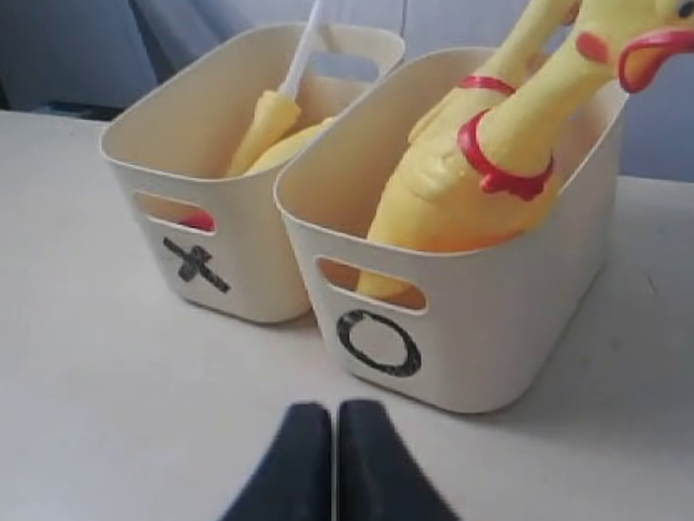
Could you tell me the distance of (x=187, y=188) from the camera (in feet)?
1.82

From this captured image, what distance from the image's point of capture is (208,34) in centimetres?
109.8

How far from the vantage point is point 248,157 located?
0.73 m

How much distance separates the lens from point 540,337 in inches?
20.65

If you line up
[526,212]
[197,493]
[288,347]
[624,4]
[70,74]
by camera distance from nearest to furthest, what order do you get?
[624,4], [526,212], [197,493], [288,347], [70,74]

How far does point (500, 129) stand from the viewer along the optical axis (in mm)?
398

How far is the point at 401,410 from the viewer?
0.56m

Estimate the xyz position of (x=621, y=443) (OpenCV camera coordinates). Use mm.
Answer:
(167, 111, 507)

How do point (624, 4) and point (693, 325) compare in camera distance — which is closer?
point (624, 4)

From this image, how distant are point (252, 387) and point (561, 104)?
0.32 m

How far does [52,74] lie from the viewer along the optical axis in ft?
4.69

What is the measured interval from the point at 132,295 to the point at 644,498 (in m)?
0.43

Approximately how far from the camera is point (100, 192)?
2.770ft

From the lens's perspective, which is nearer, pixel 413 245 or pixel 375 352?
pixel 413 245

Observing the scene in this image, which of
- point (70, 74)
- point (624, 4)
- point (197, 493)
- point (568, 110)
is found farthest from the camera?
point (70, 74)

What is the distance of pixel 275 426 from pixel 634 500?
0.23m

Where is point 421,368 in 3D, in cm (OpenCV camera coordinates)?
(4.8, 6.9, 52.4)

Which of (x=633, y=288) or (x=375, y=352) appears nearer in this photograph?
(x=375, y=352)

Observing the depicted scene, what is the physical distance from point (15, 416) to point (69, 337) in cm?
8.4

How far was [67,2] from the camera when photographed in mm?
1291

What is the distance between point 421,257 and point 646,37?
6.92 inches

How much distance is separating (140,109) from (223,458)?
285mm

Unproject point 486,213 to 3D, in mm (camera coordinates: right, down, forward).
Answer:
(72, -24, 424)
